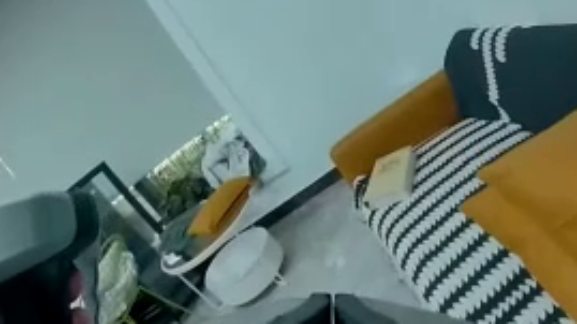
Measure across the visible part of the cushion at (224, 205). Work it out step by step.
Actual size ≈ 35.9 cm
Edge pixels: (195, 235), (249, 180)
Size in pixels = sqrt((249 - 195)^2 + (235 - 180)^2) = 77 px
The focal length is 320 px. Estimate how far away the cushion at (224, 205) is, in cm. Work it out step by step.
Depth = focal length * actual size / size in pixels = 320 * 35.9 / 77 = 149.2 cm
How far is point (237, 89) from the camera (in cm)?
188.0
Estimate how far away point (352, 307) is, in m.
0.10
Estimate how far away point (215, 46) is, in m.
1.79
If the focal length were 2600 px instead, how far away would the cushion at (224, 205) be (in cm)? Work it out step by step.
Depth = focal length * actual size / size in pixels = 2600 * 35.9 / 77 = 1212.2 cm
